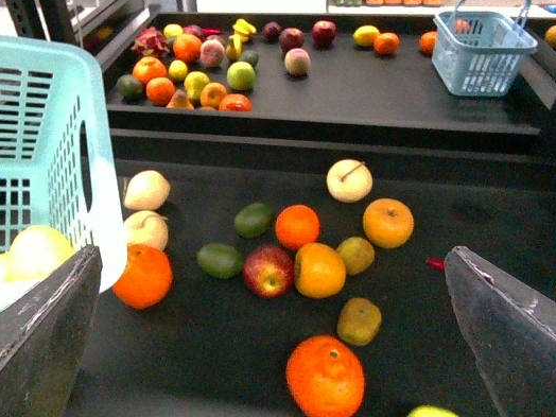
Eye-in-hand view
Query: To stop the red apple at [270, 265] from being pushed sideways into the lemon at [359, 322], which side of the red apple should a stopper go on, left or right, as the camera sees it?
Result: Right
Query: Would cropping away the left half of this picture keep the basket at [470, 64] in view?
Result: Yes
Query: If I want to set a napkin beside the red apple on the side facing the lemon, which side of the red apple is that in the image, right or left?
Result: Right
